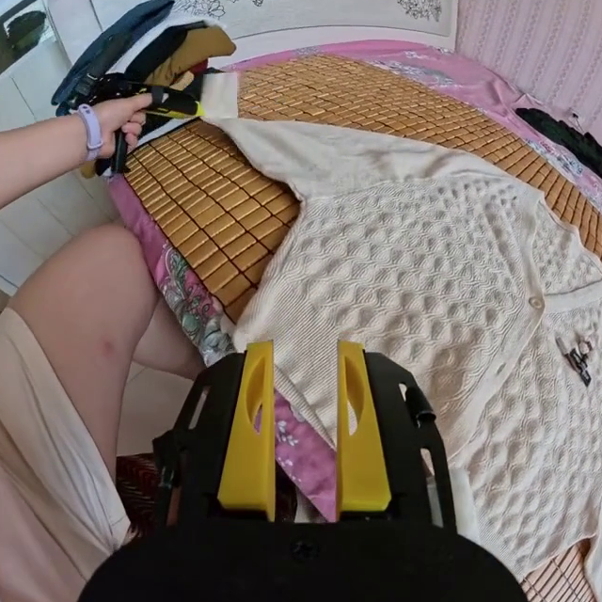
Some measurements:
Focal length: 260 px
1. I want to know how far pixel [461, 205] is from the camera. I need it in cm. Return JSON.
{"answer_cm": 31.3}
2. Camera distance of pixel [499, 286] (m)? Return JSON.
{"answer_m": 0.252}
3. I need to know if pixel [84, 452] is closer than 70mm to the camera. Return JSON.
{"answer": false}
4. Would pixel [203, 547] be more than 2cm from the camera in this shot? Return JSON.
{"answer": true}
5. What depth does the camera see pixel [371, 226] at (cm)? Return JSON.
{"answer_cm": 28.9}
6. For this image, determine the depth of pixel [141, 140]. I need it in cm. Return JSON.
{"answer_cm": 42.1}
